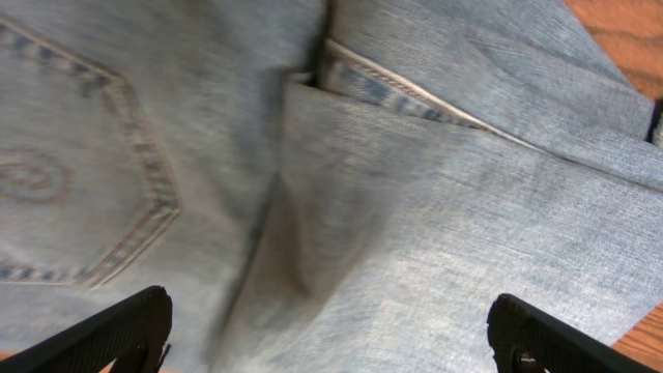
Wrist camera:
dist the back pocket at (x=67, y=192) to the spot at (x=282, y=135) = 10.3cm
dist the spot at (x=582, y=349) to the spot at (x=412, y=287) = 13.8cm
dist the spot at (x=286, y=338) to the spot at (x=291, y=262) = 5.4cm
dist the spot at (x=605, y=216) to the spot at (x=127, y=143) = 25.6cm
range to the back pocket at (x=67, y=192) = 15.4cm
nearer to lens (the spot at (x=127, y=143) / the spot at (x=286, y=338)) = the spot at (x=127, y=143)
